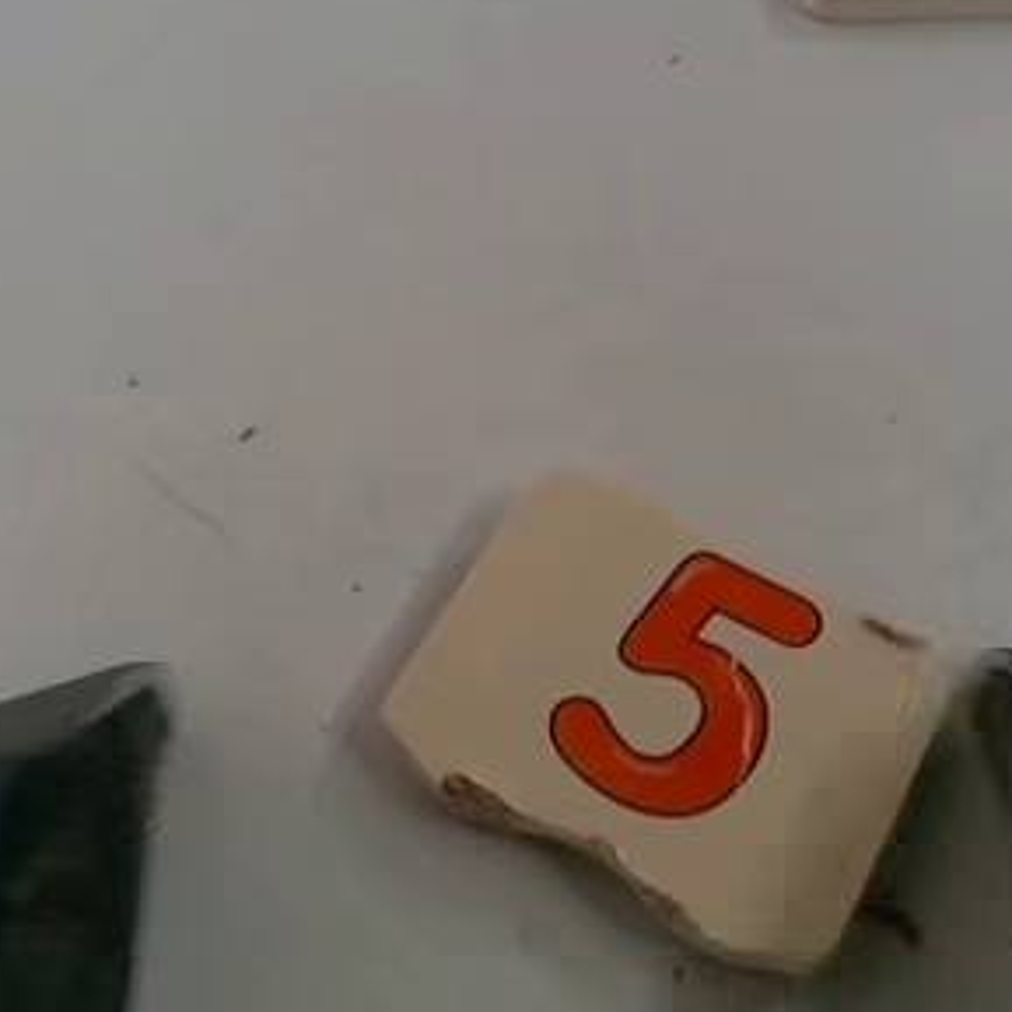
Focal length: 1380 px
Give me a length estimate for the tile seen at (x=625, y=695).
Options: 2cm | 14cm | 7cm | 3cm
3cm

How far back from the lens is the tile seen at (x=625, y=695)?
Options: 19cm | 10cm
10cm

